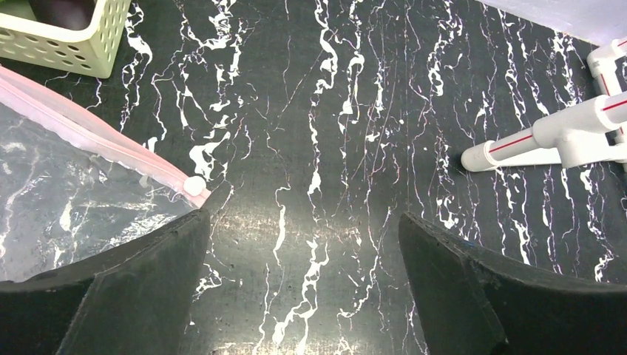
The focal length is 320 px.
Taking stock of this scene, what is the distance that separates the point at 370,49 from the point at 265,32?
147mm

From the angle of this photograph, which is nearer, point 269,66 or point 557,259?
point 269,66

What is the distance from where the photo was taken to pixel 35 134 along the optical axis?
0.29m

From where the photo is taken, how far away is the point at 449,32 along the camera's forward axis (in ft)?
1.64

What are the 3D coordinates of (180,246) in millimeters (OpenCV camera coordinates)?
(-46, 24, 116)

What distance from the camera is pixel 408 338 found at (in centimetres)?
36.3

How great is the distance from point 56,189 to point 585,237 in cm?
69.9

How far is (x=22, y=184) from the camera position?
278 millimetres

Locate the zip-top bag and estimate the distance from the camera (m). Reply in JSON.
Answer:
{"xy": [67, 192], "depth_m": 0.288}

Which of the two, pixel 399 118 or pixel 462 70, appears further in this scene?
pixel 462 70

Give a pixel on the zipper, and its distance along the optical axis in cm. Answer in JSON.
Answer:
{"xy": [97, 140], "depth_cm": 23.3}

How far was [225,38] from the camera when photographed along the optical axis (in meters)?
0.37

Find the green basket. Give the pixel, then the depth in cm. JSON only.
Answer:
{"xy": [67, 44], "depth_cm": 25.6}

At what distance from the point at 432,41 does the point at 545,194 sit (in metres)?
0.29

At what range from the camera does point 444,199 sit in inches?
16.63

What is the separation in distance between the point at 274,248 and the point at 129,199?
150 millimetres

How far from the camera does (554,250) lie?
46.7 centimetres

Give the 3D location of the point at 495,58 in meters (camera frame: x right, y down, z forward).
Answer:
(0.309, -0.202, 0.520)

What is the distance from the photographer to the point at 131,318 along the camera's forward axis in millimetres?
85

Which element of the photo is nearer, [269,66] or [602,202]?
[269,66]
